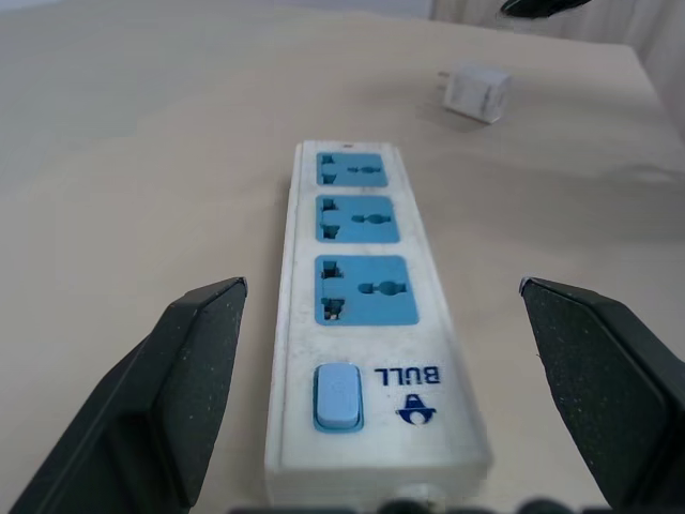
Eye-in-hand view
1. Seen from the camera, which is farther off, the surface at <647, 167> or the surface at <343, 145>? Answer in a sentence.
The surface at <647, 167> is farther.
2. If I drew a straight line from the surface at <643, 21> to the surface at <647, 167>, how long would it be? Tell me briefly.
About 0.81 m, straight-line.
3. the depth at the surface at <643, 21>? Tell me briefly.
Estimated at 0.86 m.
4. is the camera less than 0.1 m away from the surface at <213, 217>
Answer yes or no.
no
